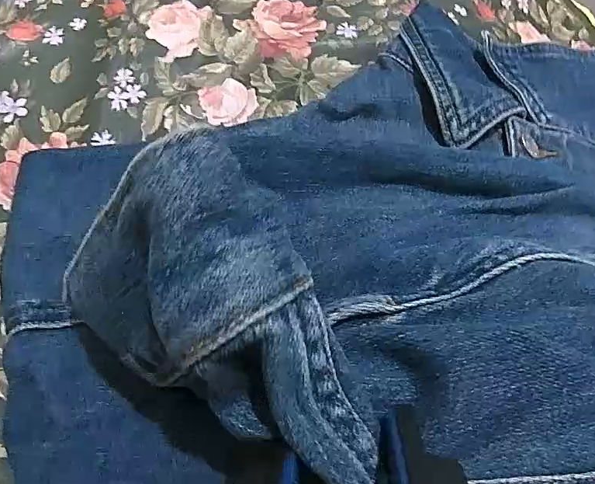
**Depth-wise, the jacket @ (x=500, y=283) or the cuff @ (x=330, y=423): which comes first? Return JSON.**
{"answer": "cuff"}

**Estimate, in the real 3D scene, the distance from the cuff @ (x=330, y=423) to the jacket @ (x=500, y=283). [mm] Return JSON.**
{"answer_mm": 76}

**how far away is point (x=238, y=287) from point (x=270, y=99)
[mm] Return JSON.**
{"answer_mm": 181}

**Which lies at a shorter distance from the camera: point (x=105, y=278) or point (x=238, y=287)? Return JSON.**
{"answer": "point (x=238, y=287)"}

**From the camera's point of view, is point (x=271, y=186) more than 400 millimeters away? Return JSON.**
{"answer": false}

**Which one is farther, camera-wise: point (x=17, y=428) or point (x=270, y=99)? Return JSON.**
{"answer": "point (x=270, y=99)"}

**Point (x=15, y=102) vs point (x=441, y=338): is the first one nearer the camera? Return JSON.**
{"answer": false}

